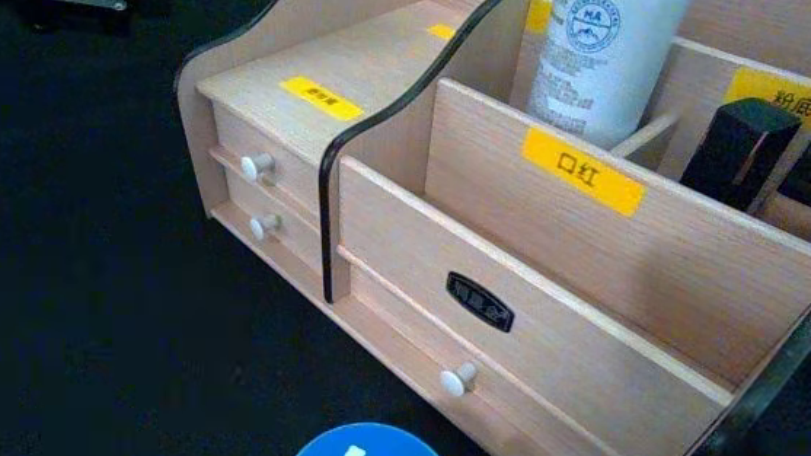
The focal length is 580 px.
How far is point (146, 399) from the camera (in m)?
0.263
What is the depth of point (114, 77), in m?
0.476
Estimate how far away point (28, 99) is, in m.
0.450
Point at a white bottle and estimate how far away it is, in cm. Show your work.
Position in the image: (618, 15)
Edge pixels: (552, 17), (664, 62)
Span in pixels = sqrt((664 - 552)**2 + (62 - 17)**2) = 121 px
Real span ~ 4.3 cm
Depth = focal length * real span / span in pixels = 580 * 4.3 / 121 = 20.6 cm
